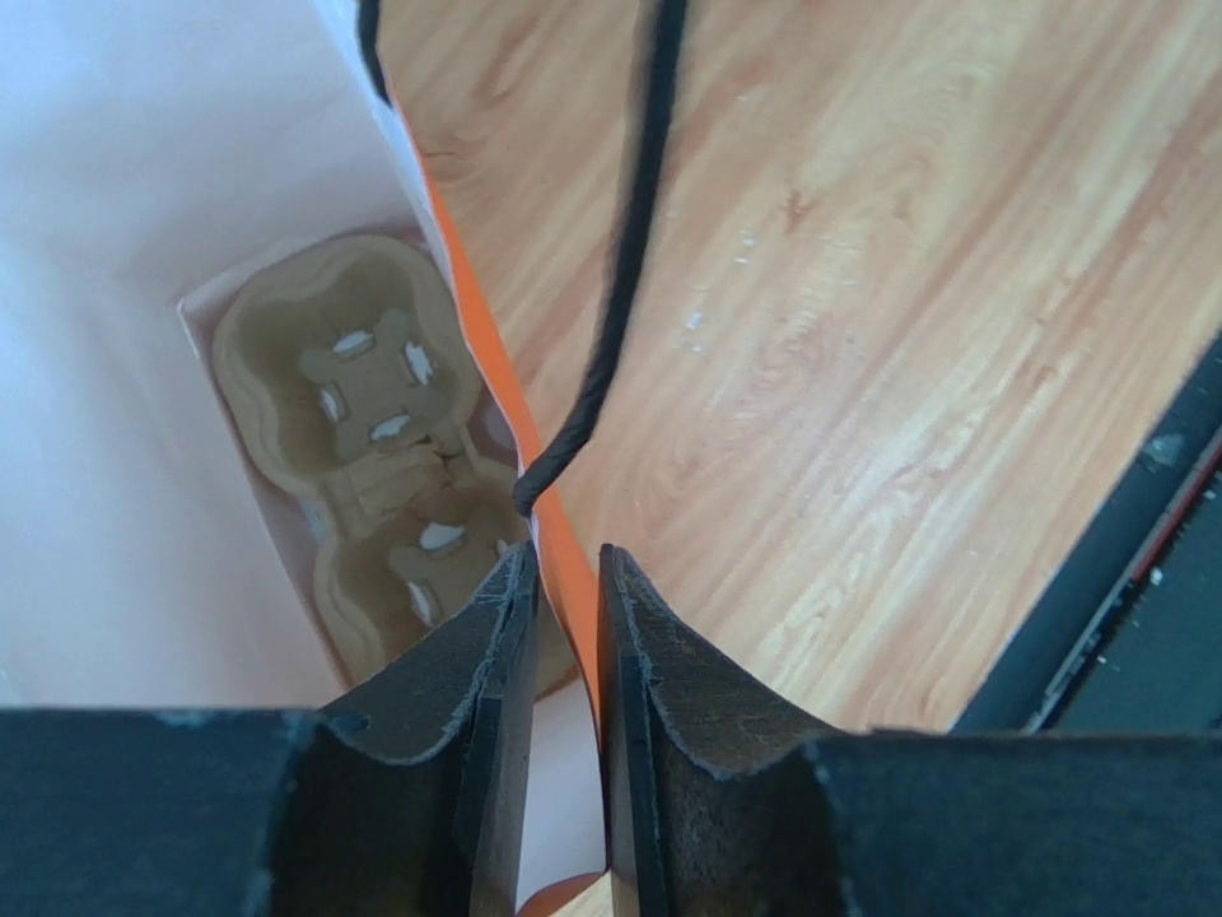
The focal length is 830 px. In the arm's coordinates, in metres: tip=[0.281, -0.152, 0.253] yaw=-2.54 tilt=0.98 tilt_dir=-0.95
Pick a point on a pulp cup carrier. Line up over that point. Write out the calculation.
Pulp cup carrier: pixel (368, 440)
Spot straight below the gripper: (580, 563)
Gap right in the picture ≈ -0.093 m
Gap up in the picture ≈ 0.052 m
Picture right, in the arm's axes = (cos(yaw), sin(yaw)) = (cos(-2.54), sin(-2.54)) = (-0.824, -0.566)
Picture up, in the arm's axes = (-sin(yaw), cos(yaw)) = (0.566, -0.824)
Move = gap right * picture right + gap up * picture up = -0.093 * (-0.824, -0.566) + 0.052 * (0.566, -0.824) = (0.106, 0.010) m
Goal = tip + move = (0.281, -0.152) + (0.106, 0.010) = (0.387, -0.142) m
Length of the move = sqrt(0.106^2 + 0.010^2) = 0.106 m
Lined up already (within 0.02 m)? 0.106 >= 0.02, so no
